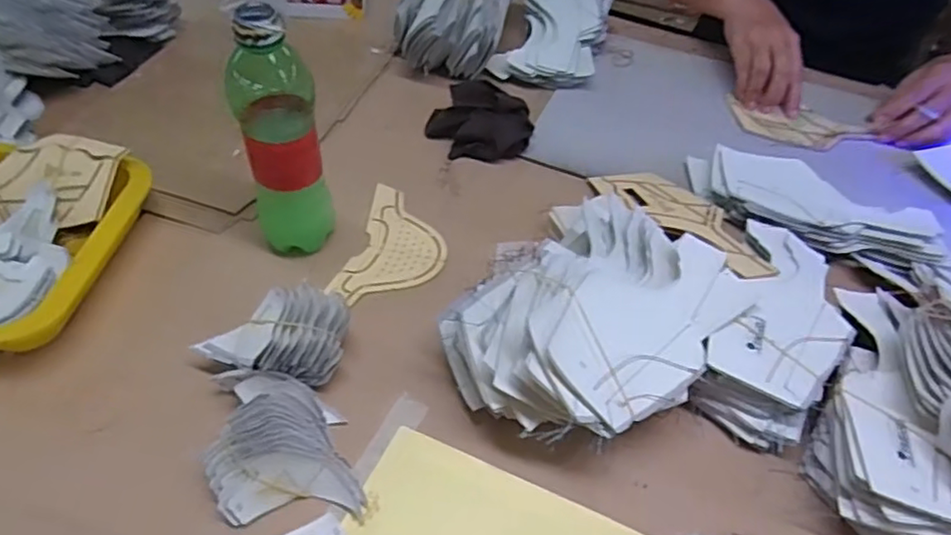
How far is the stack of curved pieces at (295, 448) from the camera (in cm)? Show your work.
Edges: (208, 482), (359, 482)
Actual size ≈ 9.8 cm
Apparent size = 359 − 208 = 151 px
Focal length ≈ 640 px
Depth = focal length × actual size / apparent size = 640 × 9.8 / 151 = 41.5 cm
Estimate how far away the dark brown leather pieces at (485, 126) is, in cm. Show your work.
Edges: (424, 127), (534, 128)
Actual size ≈ 11.3 cm
Apparent size = √((534 − 424)² + (128 − 127)²) = 110 px
Depth = focal length × actual size / apparent size = 640 × 11.3 / 110 = 65.7 cm
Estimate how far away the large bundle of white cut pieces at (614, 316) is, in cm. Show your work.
Edges: (473, 410), (699, 240)
Actual size ≈ 20.6 cm
Apparent size = √((699 − 473)² + (410 − 240)²) = 283 px
Depth = focal length × actual size / apparent size = 640 × 20.6 / 283 = 46.6 cm
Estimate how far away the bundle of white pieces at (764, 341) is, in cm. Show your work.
Edges: (811, 248), (744, 442)
Actual size ≈ 15.7 cm
Apparent size = √((811 − 744)² + (442 − 248)²) = 205 px
Depth = focal length × actual size / apparent size = 640 × 15.7 / 205 = 49.0 cm
